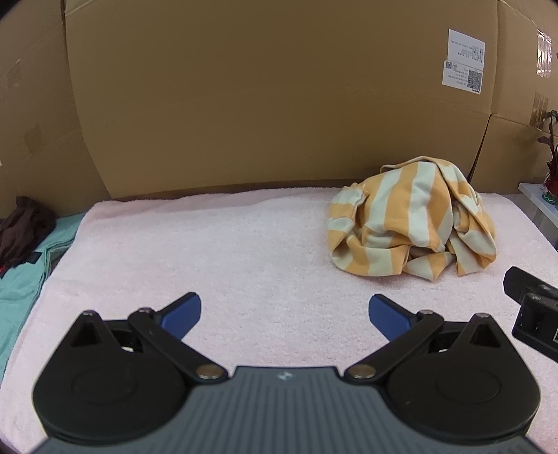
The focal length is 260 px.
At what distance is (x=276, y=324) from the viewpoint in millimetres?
224

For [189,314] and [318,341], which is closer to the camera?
[189,314]

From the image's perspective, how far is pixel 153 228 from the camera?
35.5 centimetres

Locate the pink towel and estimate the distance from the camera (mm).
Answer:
[209,251], 307 mm

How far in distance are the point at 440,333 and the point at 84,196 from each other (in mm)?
594

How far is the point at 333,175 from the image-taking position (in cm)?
39.2

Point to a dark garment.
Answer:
(24, 230)

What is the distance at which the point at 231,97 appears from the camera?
0.303m

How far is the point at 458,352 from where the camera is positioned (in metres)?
0.060

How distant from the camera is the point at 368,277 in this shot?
259 millimetres

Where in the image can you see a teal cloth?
(21, 279)

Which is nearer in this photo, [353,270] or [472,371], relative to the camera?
[472,371]

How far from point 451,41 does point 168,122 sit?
0.419 meters

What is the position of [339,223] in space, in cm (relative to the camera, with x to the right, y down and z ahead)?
(5.9, -1.0, 28.9)

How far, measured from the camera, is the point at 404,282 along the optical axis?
0.249m

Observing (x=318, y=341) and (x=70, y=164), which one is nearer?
(x=318, y=341)

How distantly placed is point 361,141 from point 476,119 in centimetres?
20.5

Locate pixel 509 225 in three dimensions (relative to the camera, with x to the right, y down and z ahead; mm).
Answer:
(357, -11, 302)

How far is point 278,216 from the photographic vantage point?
351 mm

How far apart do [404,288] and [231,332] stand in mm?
174
